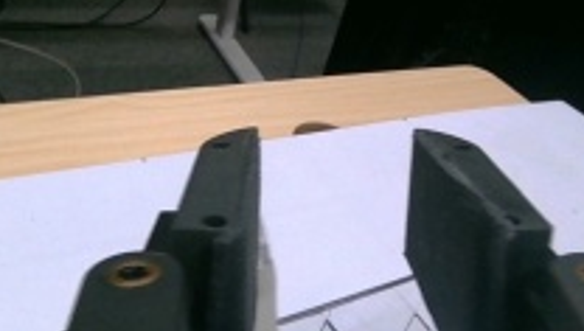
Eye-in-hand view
Of the pair pixel column 532, row 161 and pixel column 32, row 239, the one farther out is pixel column 532, row 161.
The estimated depth of pixel column 574, row 29 from the camera is 1082 millimetres.
The estimated depth of pixel column 231, row 74 from the camera is 1653 millimetres.
Comparing pixel column 197, row 21 and pixel column 436, row 82, the more distant object is pixel column 197, row 21.
